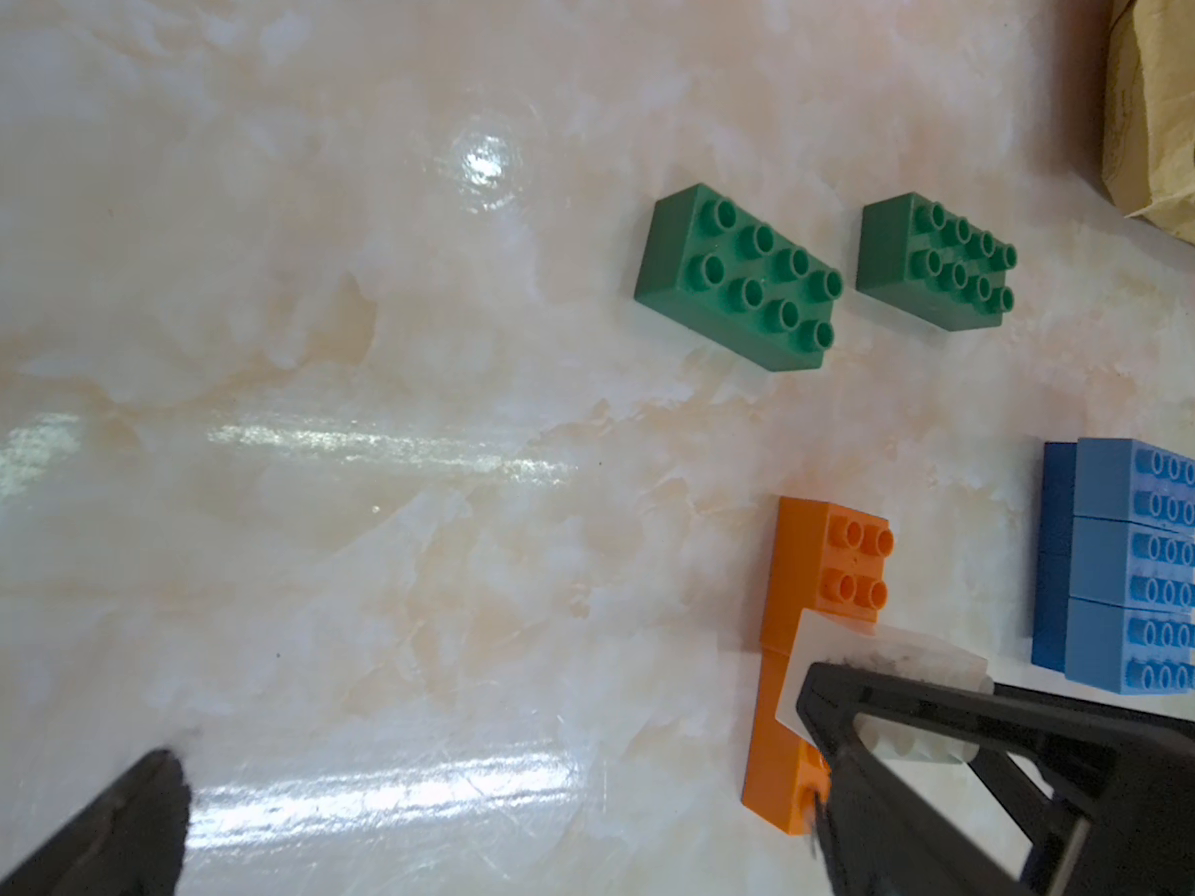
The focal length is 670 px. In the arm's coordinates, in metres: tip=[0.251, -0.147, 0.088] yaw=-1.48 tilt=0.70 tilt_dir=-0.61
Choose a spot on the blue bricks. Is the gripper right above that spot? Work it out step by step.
Blue bricks: at (1132, 559)
Spot straight below the gripper: (362, 634)
Offset right in the image ≈ 0.303 m
Offset up in the image ≈ -0.004 m
Image right, in the arm's axes = (cos(yaw), sin(yaw)) = (cos(-1.48), sin(-1.48)) = (0.091, -0.996)
Image up, in the arm's axes = (-sin(yaw), cos(yaw)) = (0.996, 0.091)
Move = offset right × image right + offset up × image up = 0.303 × (0.091, -0.996) + (-0.004) × (0.996, 0.091) = (0.024, -0.302) m
New position = tip + move = (0.251, -0.147) + (0.024, -0.302) = (0.275, -0.449) m
Distance to move = √(0.024² + (-0.302)²) = 0.303 m
Lined up (within 0.02 m)? 0.303 ≥ 0.02, so no
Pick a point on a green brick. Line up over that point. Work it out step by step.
Green brick: at (740, 285)
Spot straight below the gripper: (362, 634)
Offset right in the image ≈ 0.103 m
Offset up in the image ≈ 0.085 m
Image right, in the arm's axes = (cos(yaw), sin(yaw)) = (cos(-1.48), sin(-1.48)) = (0.091, -0.996)
Image up, in the arm's axes = (-sin(yaw), cos(yaw)) = (0.996, 0.091)
Move = offset right × image right + offset up × image up = 0.103 × (0.091, -0.996) + 0.085 × (0.996, 0.091) = (0.094, -0.095) m
New position = tip + move = (0.251, -0.147) + (0.094, -0.095) = (0.345, -0.242) m
Distance to move = √(0.094² + (-0.095)²) = 0.134 m
Lined up to begin with (within 0.02 m)? 0.134 ≥ 0.02, so no
